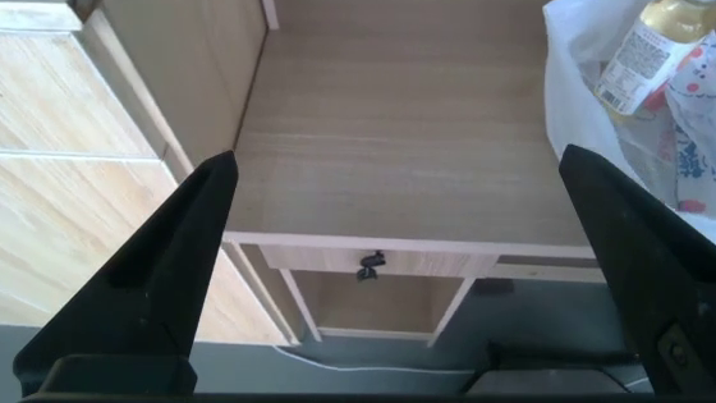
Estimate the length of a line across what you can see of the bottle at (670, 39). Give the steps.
Real span ≈ 6.2 cm
Edges: (640, 12), (687, 55)
Span in pixels = √((687 − 640)² + (55 − 12)²) = 64 px
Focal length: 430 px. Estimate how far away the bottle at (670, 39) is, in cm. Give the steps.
Distance = focal length × real span / span in pixels = 430 × 6.2 / 64 = 41.7 cm
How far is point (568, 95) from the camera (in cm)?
42.1
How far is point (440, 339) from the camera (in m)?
1.057
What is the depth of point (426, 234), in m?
0.437
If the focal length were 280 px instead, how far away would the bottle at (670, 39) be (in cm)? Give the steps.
Distance = focal length × real span / span in pixels = 280 × 6.2 / 64 = 27.1 cm
